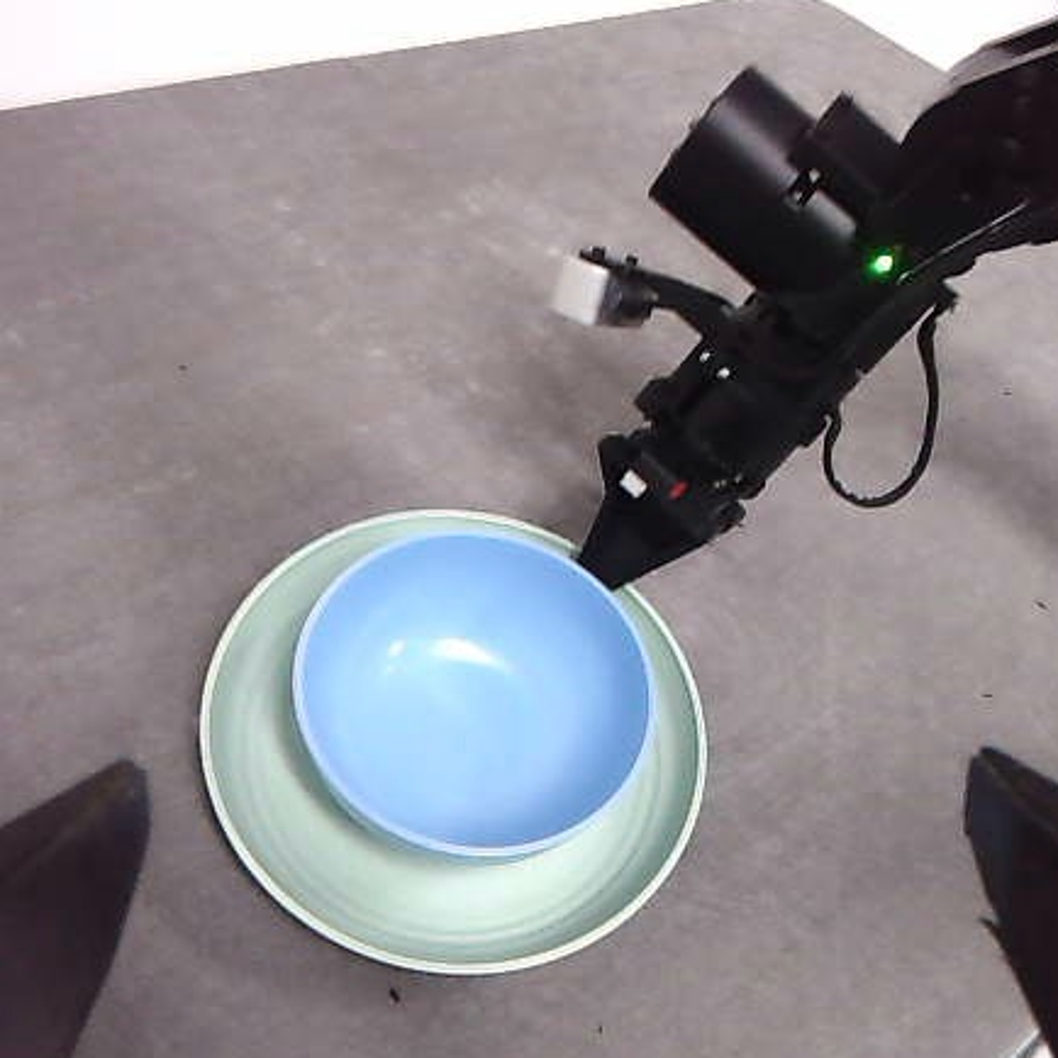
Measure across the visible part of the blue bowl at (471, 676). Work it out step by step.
Physical span ≈ 14.3 cm
Edges: (296, 694), (652, 694)
Span in pixels = 652 - 296 = 356 px
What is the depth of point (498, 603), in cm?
49.0
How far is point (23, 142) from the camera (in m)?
0.708
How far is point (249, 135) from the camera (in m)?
0.764
